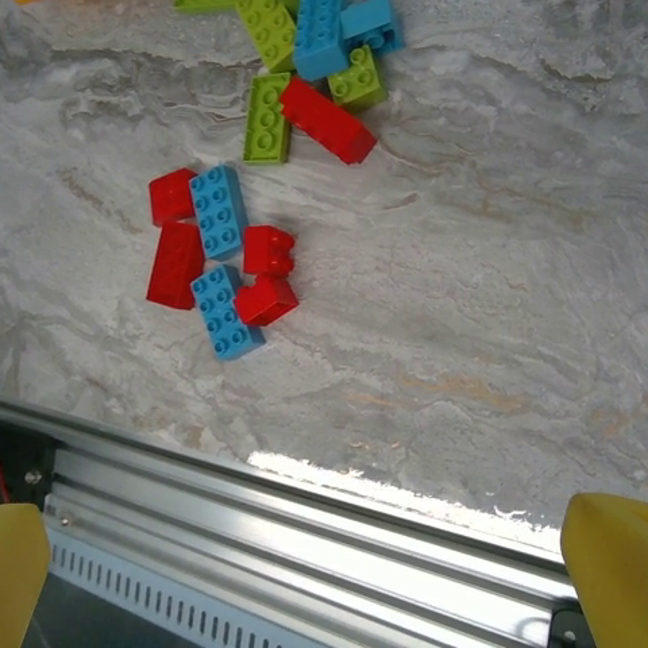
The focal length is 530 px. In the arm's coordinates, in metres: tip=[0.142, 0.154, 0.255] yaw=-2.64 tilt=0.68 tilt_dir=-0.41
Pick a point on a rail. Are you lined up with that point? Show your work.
Rail: at (311, 539)
Going straight down, the gripper lands at: (488, 409)
Gap right in the picture ≈ -0.121 m
Gap up in the picture ≈ -0.092 m
Picture right, in the arm's axes = (cos(yaw), sin(yaw)) = (cos(-2.64), sin(-2.64)) = (-0.877, -0.481)
Picture up, in the arm's axes = (-sin(yaw), cos(yaw)) = (0.481, -0.877)
Move = gap right × picture right + gap up × picture up = -0.121 × (-0.877, -0.481) + (-0.092) × (0.481, -0.877) = (0.062, 0.139) m
Goal = tip + move = (0.142, 0.154) + (0.062, 0.139) = (0.204, 0.293) m
Length of the move = √(0.062² + 0.139²) = 0.152 m
Lined up (within 0.02 m)? 0.152 ≥ 0.02, so no
